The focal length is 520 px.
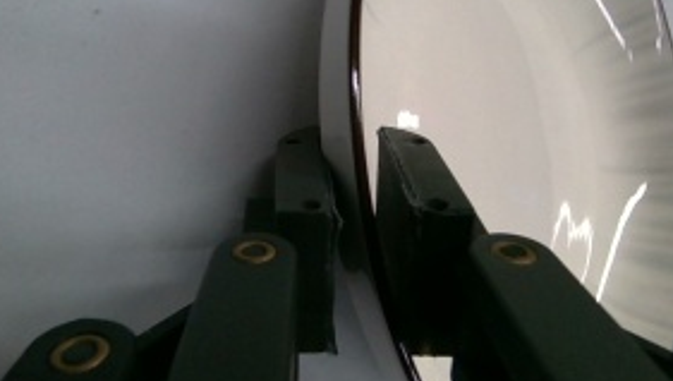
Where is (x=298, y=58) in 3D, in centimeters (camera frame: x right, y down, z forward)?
(-0.9, -2.9, 11.3)

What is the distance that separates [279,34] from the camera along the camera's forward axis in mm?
109

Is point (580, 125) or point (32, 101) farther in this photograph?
point (580, 125)

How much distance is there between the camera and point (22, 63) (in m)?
0.075

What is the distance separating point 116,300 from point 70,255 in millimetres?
10

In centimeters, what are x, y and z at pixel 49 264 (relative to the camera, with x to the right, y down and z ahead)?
(-4.3, 1.1, 7.6)

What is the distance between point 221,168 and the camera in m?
0.098

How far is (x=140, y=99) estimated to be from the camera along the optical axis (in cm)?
8.7

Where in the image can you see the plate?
(537, 94)

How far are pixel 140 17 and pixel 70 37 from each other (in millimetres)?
13

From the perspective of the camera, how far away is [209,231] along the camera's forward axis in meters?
0.095

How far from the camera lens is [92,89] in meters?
0.082

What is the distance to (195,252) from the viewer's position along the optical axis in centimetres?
9.3

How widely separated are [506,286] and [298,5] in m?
0.077

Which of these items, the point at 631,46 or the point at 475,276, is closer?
the point at 475,276

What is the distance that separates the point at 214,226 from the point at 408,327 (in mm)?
39

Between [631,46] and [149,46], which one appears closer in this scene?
[149,46]

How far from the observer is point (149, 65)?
0.089 meters
